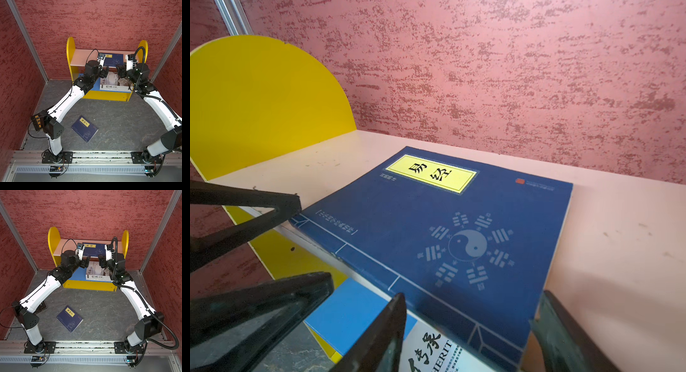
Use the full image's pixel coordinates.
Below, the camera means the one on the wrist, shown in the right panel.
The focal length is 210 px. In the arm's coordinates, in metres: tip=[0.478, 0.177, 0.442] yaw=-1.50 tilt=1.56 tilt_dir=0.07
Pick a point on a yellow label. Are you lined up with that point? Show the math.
Yellow label: pixel (432, 173)
Spot straight below the gripper: (471, 315)
Error right in the picture ~ -0.035 m
Error up in the picture ~ 0.124 m
Picture right, in the arm's axes = (cos(yaw), sin(yaw)) = (cos(-1.50), sin(-1.50)) = (0.071, -0.997)
Picture up, in the arm's axes = (-sin(yaw), cos(yaw)) = (0.997, 0.071)
Move = error right * picture right + error up * picture up = -0.035 * (0.071, -0.997) + 0.124 * (0.997, 0.071) = (0.121, 0.044) m
Target = tip + move = (0.478, 0.177) + (0.121, 0.044) = (0.599, 0.221) m
Distance to move = sqrt(0.121**2 + 0.044**2) = 0.129 m
Lined up (within 0.02 m)? 0.129 >= 0.02, so no
